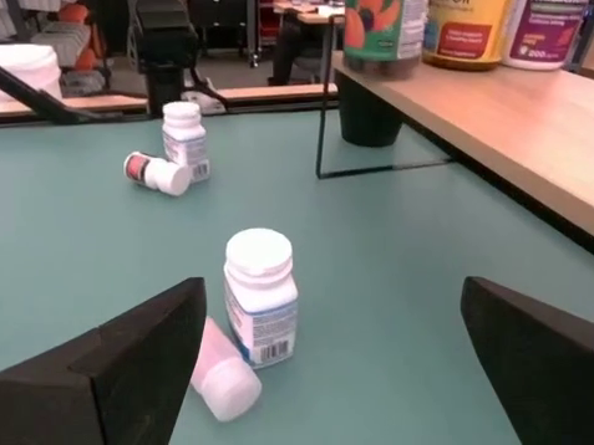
1. How wide does the hand have to open to take the white bottle @ column 258, row 269, in centimeters?
4.4cm
2. how long is the white bottle @ column 258, row 269
Report lengths in centimeters.
9.0cm
